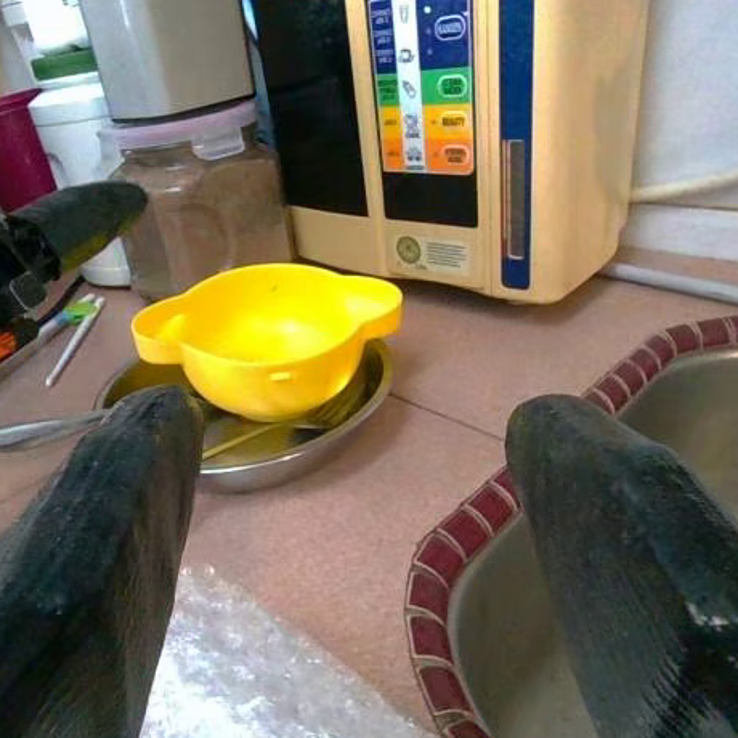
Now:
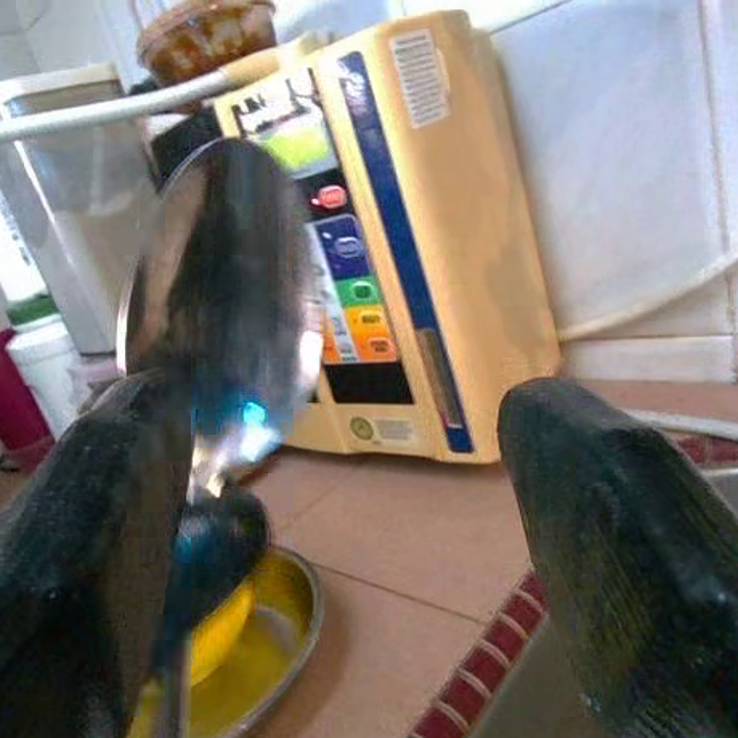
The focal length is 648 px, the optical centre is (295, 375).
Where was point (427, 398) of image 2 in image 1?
[493, 222]
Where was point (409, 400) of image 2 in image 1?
[472, 222]
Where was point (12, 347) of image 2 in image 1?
[34, 105]
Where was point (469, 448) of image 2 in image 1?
[525, 283]
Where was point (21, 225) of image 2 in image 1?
out of view
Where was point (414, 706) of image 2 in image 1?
[440, 507]
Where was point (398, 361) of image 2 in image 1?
[472, 175]
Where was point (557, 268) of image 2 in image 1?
[653, 116]
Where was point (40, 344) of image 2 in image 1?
[69, 104]
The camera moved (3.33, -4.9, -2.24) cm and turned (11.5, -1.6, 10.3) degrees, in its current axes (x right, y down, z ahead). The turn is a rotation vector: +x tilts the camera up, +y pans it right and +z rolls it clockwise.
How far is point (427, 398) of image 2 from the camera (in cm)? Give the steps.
Same point in image 1: (493, 222)
Lens distortion: small
With the camera's turn undone = (493, 222) rotated by (-11.5, 1.6, -10.3) degrees = (488, 320)
Shift in y = 320 − 398 = -78 px
Pixels from centre = 320 − 375 = -55 px
Depth = (focal length × move down − pixels from centre × move ahead) / shift = (648 × (-4.9) − (-55) × (-2.24)) / (-78) = (-3175.2 − 123.2) / (-78) = -3298.4 / (-78) = 42.3 cm
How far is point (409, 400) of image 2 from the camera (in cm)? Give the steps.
Same point in image 1: (472, 222)
Lens distortion: small
With the camera's turn undone = (472, 222) rotated by (-11.5, 1.6, -10.3) degrees = (468, 324)
Shift in y = 324 − 400 = -76 px
Pixels from centre = 324 − 375 = -51 px
Depth = (focal length × move down − pixels from centre × move ahead) / shift = (648 × (-4.9) − (-51) × (-2.24)) / (-76) = (-3175.2 − 114.24) / (-76) = -3289.44 / (-76) = 43.3 cm
